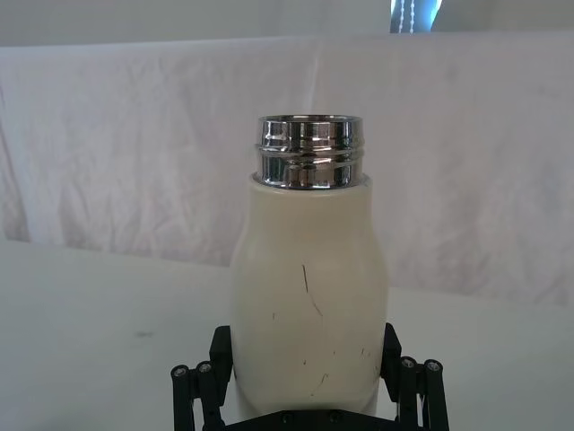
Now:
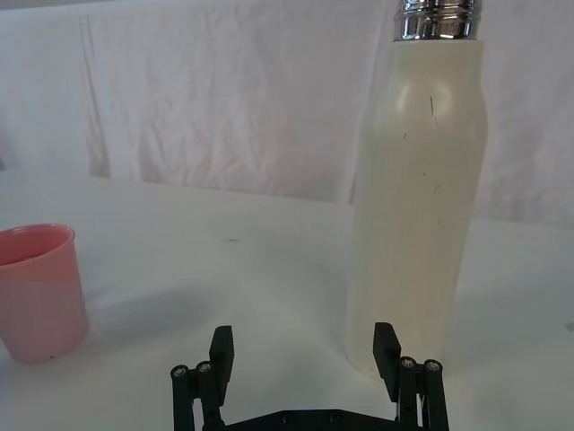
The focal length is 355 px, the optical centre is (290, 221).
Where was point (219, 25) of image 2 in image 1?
[143, 78]
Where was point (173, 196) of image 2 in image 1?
[90, 266]
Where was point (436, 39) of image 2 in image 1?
[307, 190]
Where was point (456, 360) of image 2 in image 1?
out of view
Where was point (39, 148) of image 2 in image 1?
out of view
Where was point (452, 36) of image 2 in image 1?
[328, 186]
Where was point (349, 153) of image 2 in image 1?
hidden
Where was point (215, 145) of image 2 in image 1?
[144, 204]
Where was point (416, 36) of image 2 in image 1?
[282, 183]
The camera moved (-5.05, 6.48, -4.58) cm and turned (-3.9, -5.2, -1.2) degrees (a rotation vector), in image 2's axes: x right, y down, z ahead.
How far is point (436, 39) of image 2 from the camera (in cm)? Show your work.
Match in image 1: (307, 190)
Lens distortion: small
With the camera's turn undone = (307, 190) rotated by (3.9, 5.2, 1.2) degrees = (341, 166)
Shift in y = 166 - 39 = 127 px
Pixels from centre = 166 - 221 = -55 px
Depth = (focal length × move down - pixels from centre × move ahead) / shift = (355 × 6.48 - (-55) × (-4.58)) / 127 = (2300.4 - 251.9) / 127 = 2048.5 / 127 = 16.1 cm
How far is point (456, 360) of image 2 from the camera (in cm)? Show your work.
Match in image 1: out of view, so can't triangulate
Estimated depth ≈ 24.7 cm
